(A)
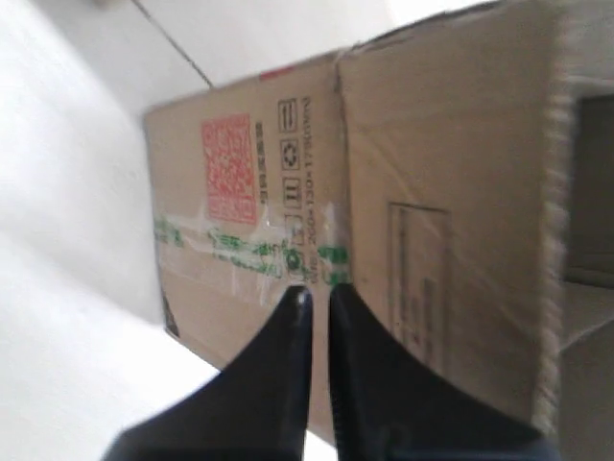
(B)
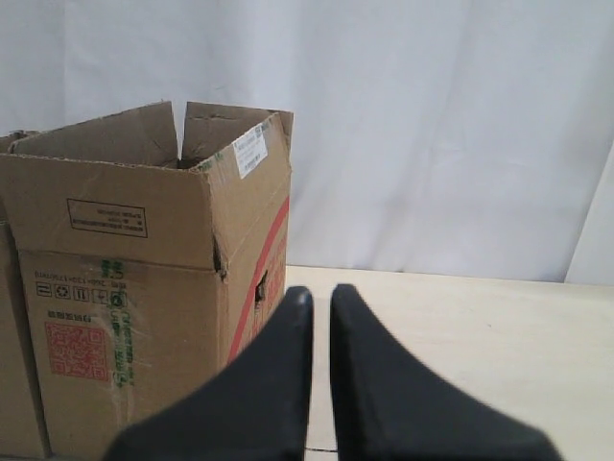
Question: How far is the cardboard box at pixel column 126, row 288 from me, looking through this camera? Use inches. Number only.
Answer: 10.7

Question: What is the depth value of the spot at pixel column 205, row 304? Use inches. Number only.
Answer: 10.6

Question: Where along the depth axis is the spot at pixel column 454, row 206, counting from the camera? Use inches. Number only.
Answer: 25.9

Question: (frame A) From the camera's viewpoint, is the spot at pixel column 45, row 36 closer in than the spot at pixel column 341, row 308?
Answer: Nope

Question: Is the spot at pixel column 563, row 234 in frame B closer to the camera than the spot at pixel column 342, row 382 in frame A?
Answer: Nope

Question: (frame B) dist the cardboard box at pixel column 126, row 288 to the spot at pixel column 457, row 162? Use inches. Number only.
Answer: 19.1

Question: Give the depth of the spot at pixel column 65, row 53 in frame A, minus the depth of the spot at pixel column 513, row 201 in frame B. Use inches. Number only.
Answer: -16.0

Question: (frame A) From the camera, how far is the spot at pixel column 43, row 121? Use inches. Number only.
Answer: 9.5

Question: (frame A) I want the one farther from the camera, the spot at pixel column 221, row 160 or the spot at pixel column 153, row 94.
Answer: spot at pixel column 153, row 94

